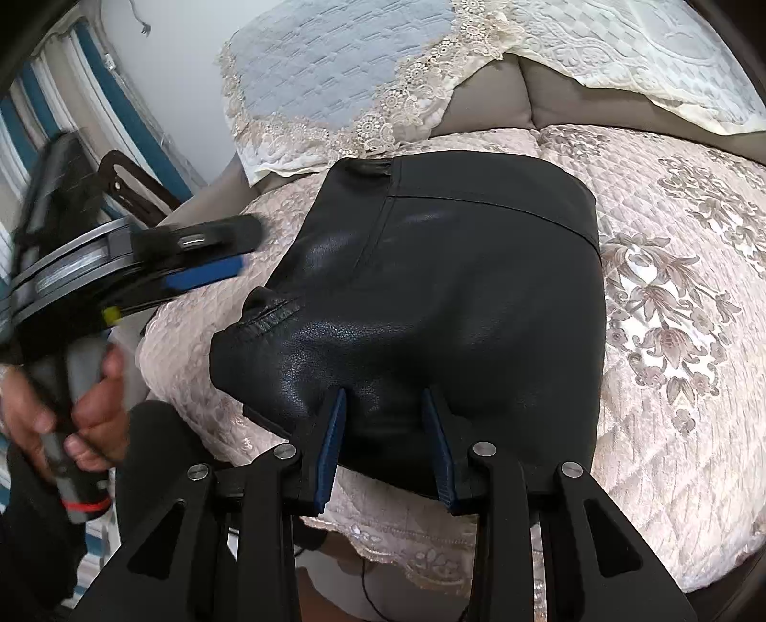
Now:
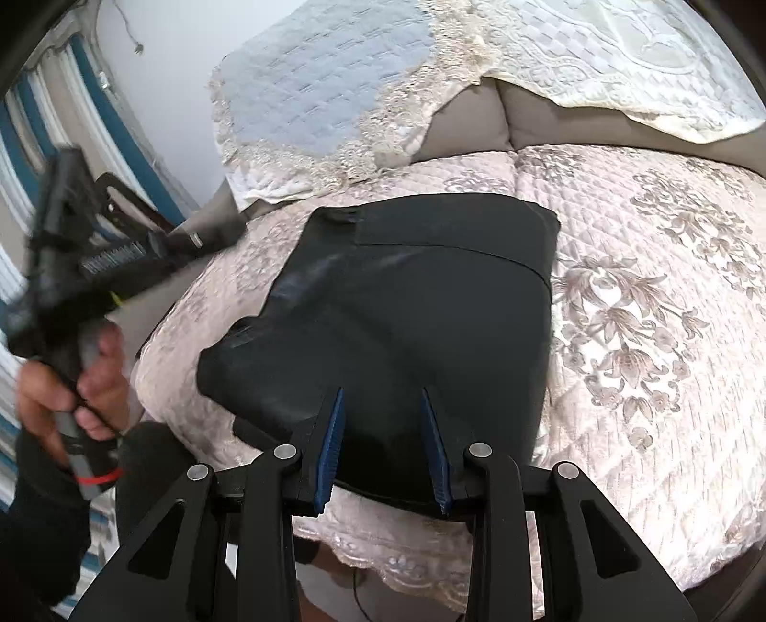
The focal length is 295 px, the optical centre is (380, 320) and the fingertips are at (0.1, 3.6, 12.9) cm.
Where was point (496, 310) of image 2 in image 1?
[544, 272]
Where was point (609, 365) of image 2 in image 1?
[651, 343]
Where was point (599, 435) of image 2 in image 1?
[644, 417]
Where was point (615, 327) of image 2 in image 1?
[654, 305]
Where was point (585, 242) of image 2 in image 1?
[617, 219]
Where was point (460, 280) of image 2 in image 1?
[502, 239]
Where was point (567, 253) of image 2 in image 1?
[600, 229]
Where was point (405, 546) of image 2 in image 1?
[435, 540]
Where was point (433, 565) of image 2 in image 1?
[466, 560]
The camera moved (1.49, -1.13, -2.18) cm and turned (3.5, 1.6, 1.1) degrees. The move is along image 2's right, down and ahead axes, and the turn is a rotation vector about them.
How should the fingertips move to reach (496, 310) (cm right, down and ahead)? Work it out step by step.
In image 1: (544, 272)
Lens distortion: too large to triangulate
Depth by eye: about 16.2 cm
Right of the camera: about 6.8 cm
Down from the camera: about -0.6 cm
From the fingertips = (right, down, depth) - fingertips = (6.8, -0.6, 16.2) - (0.1, 3.6, 12.9) = (6.7, -4.2, 3.3) cm
If I closed now, would that point be between the fingertips? no
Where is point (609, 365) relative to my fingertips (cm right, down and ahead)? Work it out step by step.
In image 1: (651, 343)
Lens distortion: too large to triangulate
Depth by eye: about 15.4 cm
Right of the camera: about 15.6 cm
Down from the camera: about 3.1 cm
From the fingertips = (right, down, depth) - fingertips = (15.6, 3.1, 15.4) - (0.1, 3.6, 12.9) = (15.5, -0.5, 2.5) cm
If I closed now, would that point be between the fingertips? no
